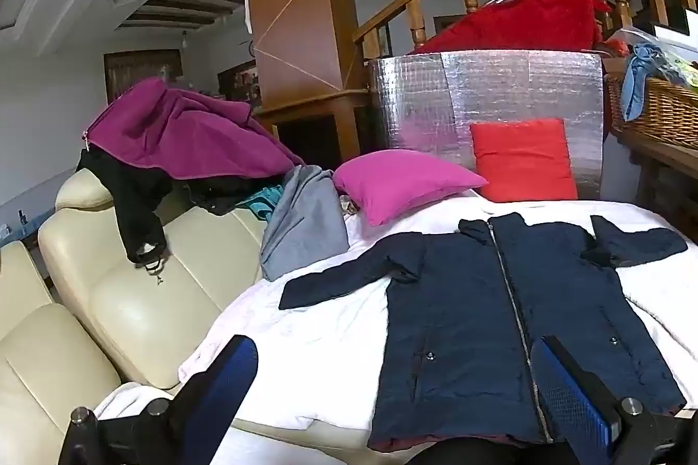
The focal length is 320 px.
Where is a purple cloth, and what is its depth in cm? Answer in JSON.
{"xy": [189, 135], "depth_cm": 72.0}
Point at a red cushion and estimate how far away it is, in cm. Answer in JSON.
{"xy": [524, 158], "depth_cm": 120.9}
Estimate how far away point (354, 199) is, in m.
0.996
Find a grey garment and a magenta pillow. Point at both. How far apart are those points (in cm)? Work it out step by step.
Grey garment: pixel (306, 227), depth ≈ 97.0 cm
Magenta pillow: pixel (390, 182), depth ≈ 94.4 cm
Gap in the image plane ≈ 29.3 cm
Depth gap = 97.0 - 94.4 = 2.6 cm
Straight-line distance = √(gap in the image plane² + depth gap²) = √(29.3² + 2.6²) = 29.4 cm
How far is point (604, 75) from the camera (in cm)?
101.5
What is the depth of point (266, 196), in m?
0.956
